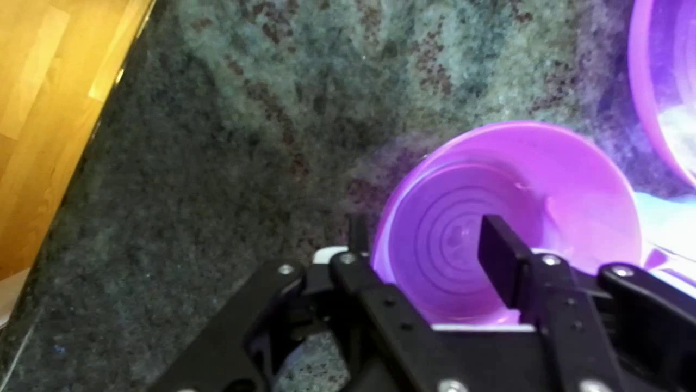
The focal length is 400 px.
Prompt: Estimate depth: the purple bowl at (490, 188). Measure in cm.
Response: 20.4

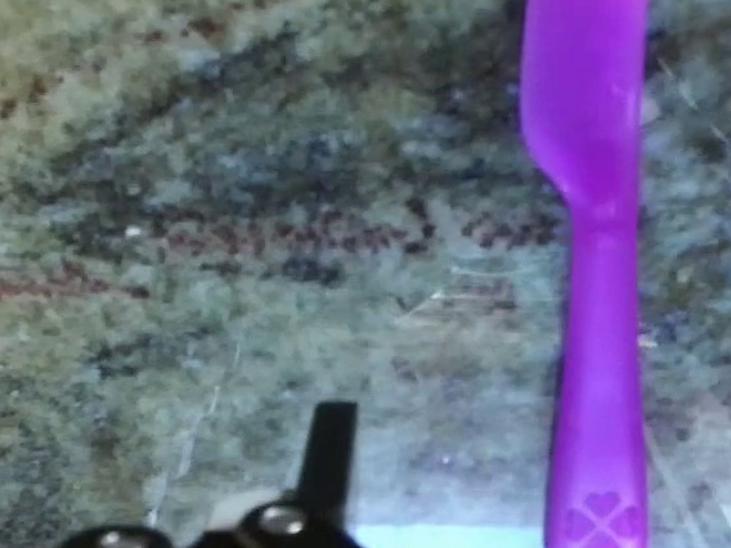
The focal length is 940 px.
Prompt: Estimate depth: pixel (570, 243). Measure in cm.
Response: 18.8

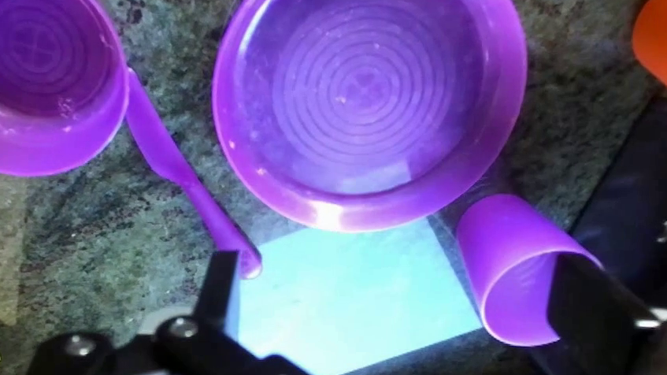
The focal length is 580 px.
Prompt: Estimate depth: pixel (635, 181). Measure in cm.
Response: 42.5

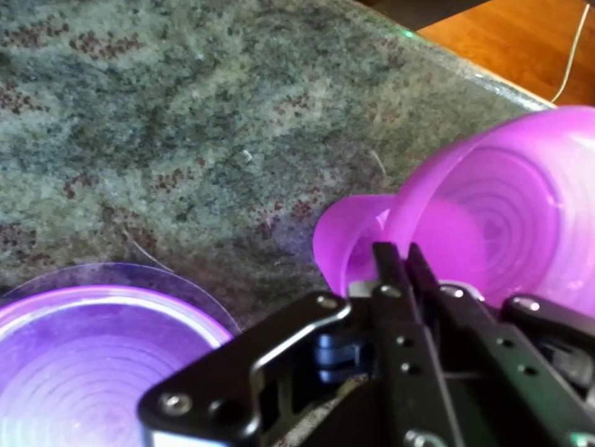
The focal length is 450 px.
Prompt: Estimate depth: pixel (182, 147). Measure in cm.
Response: 25.7

